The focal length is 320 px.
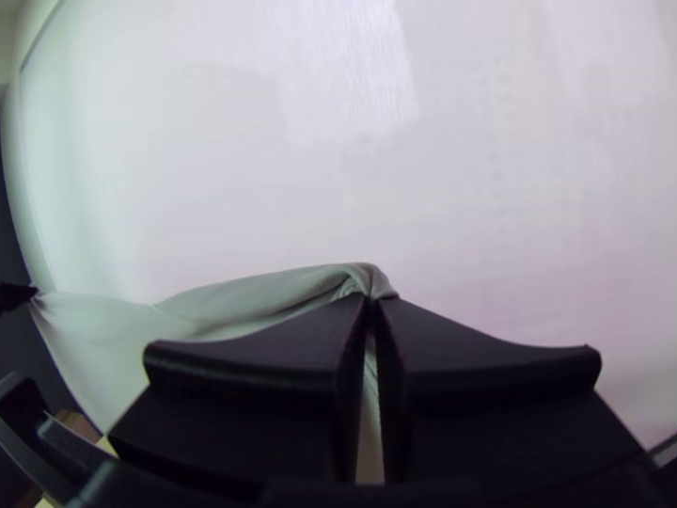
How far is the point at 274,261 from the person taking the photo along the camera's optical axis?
441mm

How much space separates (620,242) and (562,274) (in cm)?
8.9

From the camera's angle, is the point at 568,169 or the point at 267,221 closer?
the point at 568,169

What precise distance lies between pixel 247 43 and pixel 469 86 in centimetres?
27.7

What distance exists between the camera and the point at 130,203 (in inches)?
19.73

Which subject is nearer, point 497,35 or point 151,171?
point 497,35

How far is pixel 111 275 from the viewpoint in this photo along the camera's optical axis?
23.88 inches

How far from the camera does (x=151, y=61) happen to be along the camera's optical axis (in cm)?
38.6

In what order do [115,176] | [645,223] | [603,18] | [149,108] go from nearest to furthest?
[603,18] → [645,223] → [149,108] → [115,176]

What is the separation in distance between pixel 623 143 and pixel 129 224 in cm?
77.6

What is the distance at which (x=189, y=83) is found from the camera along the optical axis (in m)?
0.380

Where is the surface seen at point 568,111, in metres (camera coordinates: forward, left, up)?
(0.256, -0.244, 0.147)

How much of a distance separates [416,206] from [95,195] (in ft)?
2.088

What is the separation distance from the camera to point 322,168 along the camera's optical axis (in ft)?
1.208

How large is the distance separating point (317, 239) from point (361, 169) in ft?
0.347

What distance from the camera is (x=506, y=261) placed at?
341 mm

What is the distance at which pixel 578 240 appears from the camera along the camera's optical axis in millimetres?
302

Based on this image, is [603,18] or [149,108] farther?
[149,108]

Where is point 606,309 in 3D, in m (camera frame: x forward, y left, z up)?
(0.320, -0.354, -0.090)

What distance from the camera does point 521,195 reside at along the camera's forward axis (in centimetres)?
30.7

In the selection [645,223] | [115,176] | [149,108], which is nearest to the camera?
[645,223]

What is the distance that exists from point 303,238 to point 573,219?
33.2 centimetres

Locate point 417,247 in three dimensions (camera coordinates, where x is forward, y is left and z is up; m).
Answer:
(0.368, -0.092, 0.006)
